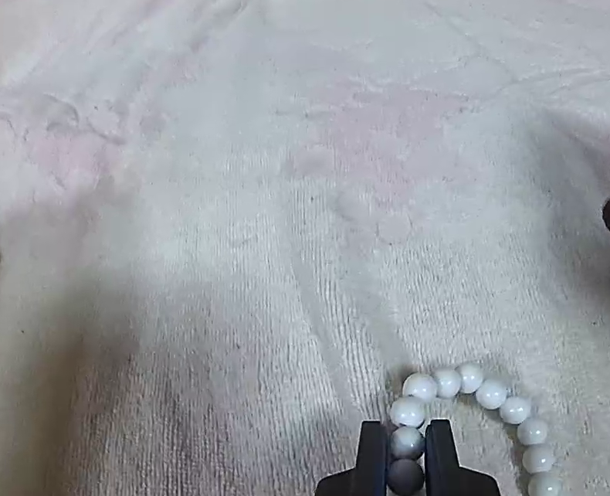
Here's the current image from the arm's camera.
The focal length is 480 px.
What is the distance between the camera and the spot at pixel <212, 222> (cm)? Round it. About 20 cm.
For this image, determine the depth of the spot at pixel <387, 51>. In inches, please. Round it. Roughly 12 in from the viewpoint.
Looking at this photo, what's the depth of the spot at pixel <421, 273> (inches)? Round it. Estimated at 7 in.
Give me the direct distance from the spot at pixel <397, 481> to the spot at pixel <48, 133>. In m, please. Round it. Just about 0.27 m.
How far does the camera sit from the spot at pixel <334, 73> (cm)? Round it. 27 cm, roughly.
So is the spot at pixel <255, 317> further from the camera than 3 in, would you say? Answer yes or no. yes
